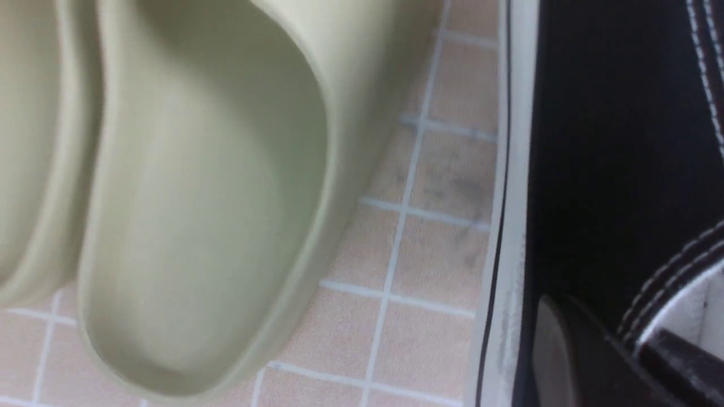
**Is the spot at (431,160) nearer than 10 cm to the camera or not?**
No.

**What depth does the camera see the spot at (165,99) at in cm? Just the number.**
20.7

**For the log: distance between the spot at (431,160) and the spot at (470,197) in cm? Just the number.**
2.5

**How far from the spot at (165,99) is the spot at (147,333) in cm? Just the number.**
9.6

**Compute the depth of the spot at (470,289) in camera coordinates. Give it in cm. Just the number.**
23.3

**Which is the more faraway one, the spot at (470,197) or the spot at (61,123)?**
spot at (470,197)

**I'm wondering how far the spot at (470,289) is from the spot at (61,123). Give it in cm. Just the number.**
17.9

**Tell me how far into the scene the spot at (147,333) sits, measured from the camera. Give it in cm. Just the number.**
21.4

